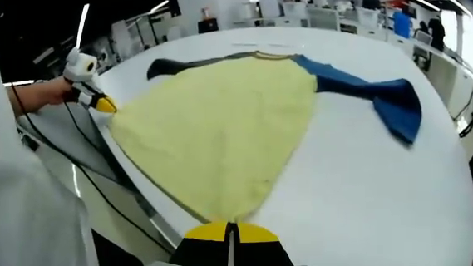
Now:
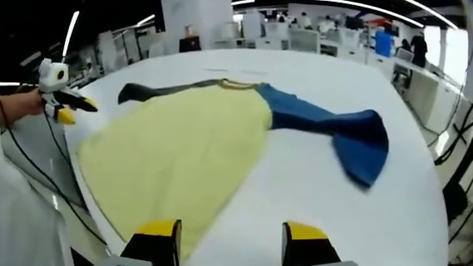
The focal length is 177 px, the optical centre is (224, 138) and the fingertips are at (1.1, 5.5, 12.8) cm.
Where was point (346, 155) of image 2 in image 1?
[388, 117]
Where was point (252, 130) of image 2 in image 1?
[299, 94]
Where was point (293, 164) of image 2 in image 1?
[344, 121]
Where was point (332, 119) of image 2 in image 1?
[370, 85]
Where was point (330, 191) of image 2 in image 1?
[381, 145]
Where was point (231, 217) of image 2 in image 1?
[295, 171]
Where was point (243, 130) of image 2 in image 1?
[291, 94]
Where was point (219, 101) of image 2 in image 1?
[258, 70]
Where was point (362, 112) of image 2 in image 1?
[394, 80]
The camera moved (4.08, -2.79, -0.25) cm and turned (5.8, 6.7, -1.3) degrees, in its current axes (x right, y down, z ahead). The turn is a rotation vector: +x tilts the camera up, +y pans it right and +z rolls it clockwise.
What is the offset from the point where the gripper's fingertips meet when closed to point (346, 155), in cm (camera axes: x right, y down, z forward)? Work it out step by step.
In image 1: (388, 117)
Lens distortion: too large to triangulate
Depth by eye ~ 18.7 cm
Right of the camera ~ 15.6 cm
Down from the camera ~ 2.3 cm
From the fingertips = (right, down, depth) - fingertips = (15.6, 2.3, 18.7) - (1.1, 5.5, 12.8) = (14.5, -3.2, 5.9) cm
Between the fingers? no
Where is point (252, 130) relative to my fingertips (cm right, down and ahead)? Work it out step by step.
In image 1: (299, 94)
Lens distortion: too large to triangulate
Depth by eye ~ 24.5 cm
Right of the camera = (x - centre x) * depth / focal length = (252 - 224) * 24.5 / 177 = 3.9 cm
Down from the camera = (y - centre y) * depth / focal length = (130 - 138) * 24.5 / 177 = -1.1 cm
From the fingertips = (right, down, depth) - fingertips = (3.9, -1.1, 24.5) - (1.1, 5.5, 12.8) = (2.8, -6.6, 11.7) cm
Between the fingers? no
